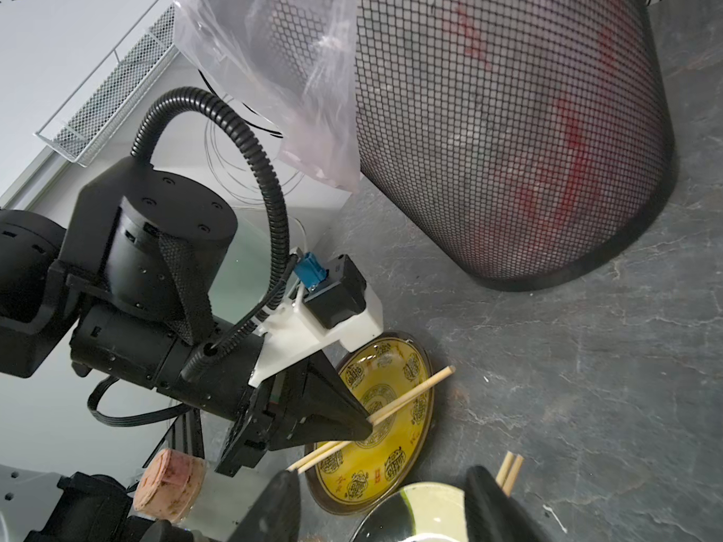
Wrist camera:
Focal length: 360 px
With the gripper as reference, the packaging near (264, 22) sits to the left.
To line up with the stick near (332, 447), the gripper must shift left.
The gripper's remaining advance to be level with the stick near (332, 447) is 141 mm.
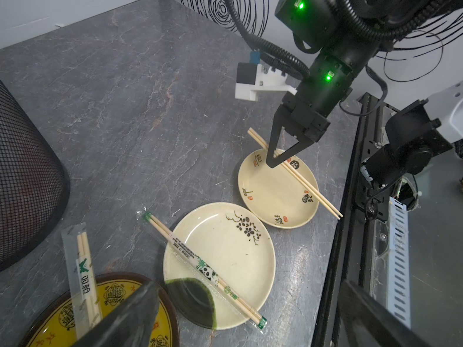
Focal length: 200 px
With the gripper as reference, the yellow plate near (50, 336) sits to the left.
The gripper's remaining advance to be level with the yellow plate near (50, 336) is 49 mm.
